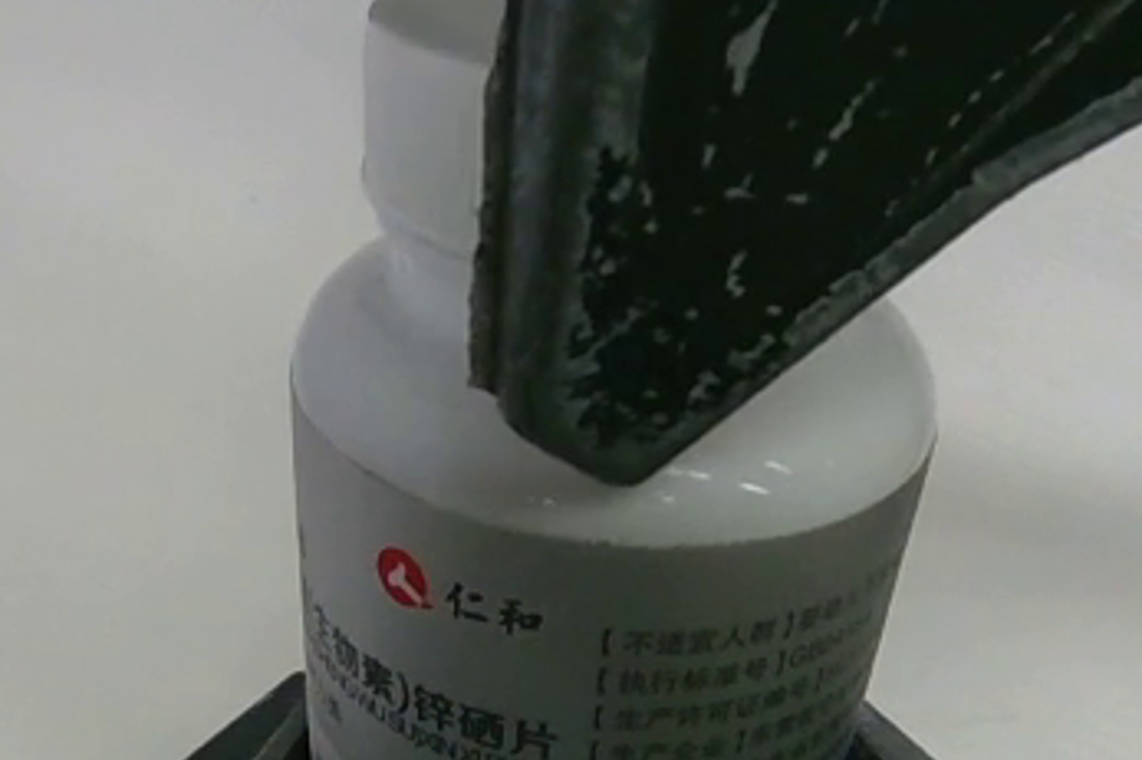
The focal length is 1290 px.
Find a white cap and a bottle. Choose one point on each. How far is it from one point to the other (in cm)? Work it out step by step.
White cap: pixel (429, 24), depth ≈ 8.1 cm
Bottle: pixel (590, 689), depth ≈ 9.0 cm
Difference across the image ≈ 4.4 cm
Depth difference = 9.0 − 8.1 = 0.9 cm
Total distance = √(difference across the image² + depth difference²) = √(4.4² + 0.9²) = 4.5 cm
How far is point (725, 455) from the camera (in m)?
0.083
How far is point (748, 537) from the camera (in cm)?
8.4
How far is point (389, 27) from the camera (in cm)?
8.1
